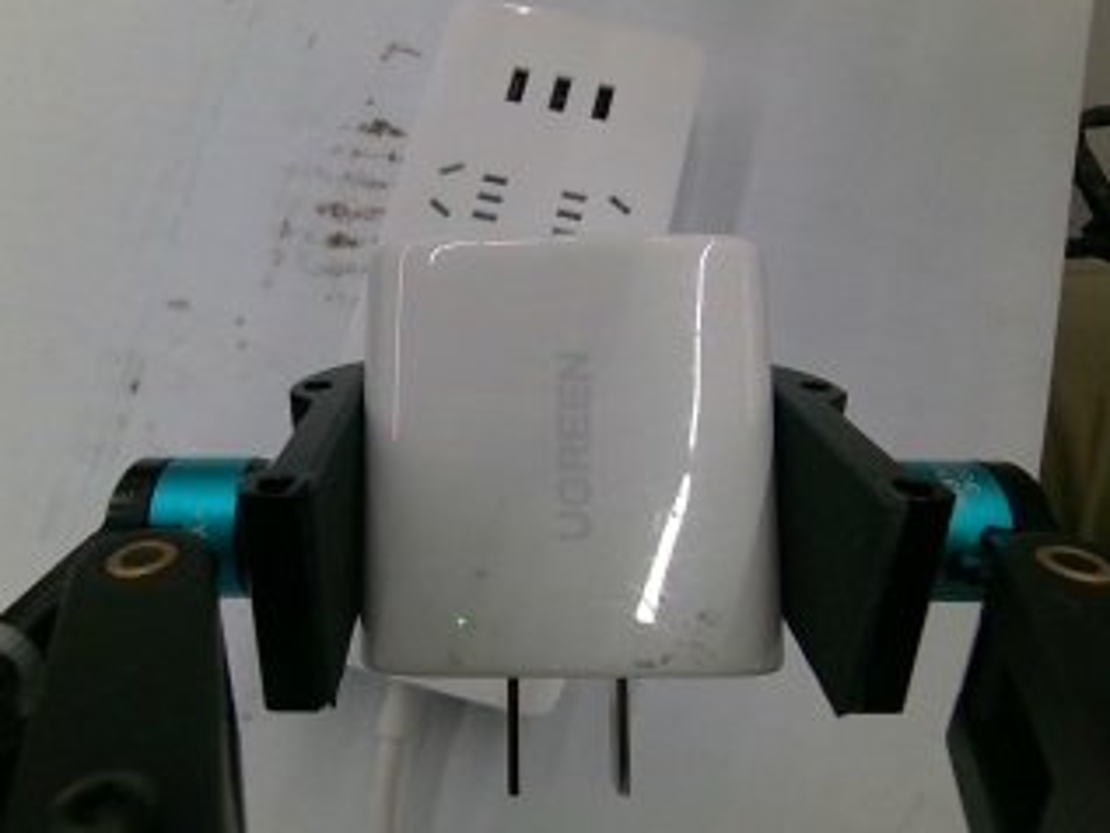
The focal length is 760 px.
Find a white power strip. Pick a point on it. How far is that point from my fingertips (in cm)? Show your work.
Where the fingertips would meet: at (555, 463), depth ≈ 11.4 cm
White power strip: at (544, 159), depth ≈ 23.8 cm
Forward = object depth - fingertip depth = 23.8 - 11.4 = 12.4 cm
Right of the fingertips ≈ 0.7 cm
Down from the fingertips ≈ -8.7 cm
Straight-line distance = sqrt(forward^2 + right^2 + down^2) = sqrt(12.4^2 + 0.7^2 + (-8.7)^2) = 15.2 cm
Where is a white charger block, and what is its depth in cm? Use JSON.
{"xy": [523, 526], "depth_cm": 9.0}
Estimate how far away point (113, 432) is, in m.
0.255
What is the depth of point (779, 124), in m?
0.268
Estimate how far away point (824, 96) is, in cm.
26.9
